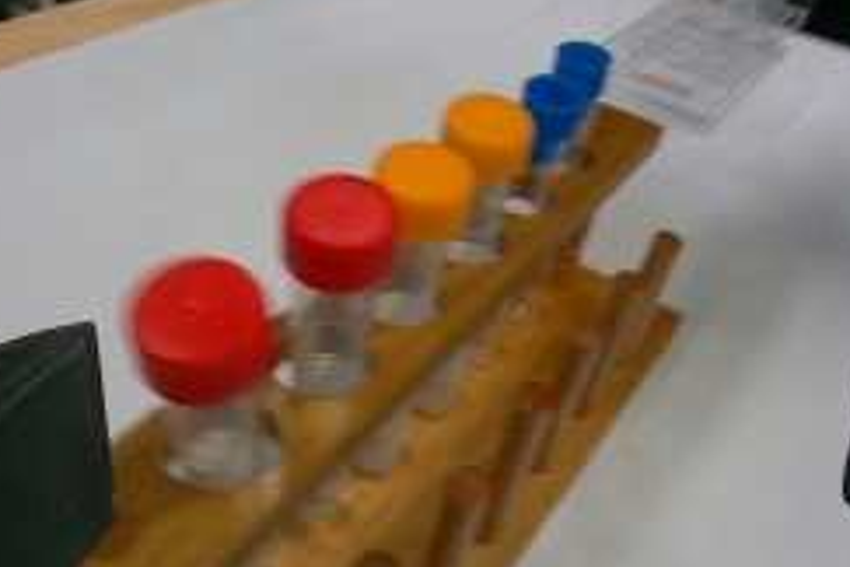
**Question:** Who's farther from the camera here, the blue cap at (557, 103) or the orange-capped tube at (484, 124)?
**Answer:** The blue cap

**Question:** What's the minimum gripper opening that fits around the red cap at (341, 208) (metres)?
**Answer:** About 0.019 metres

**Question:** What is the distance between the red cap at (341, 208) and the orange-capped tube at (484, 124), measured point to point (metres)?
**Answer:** About 0.056 metres

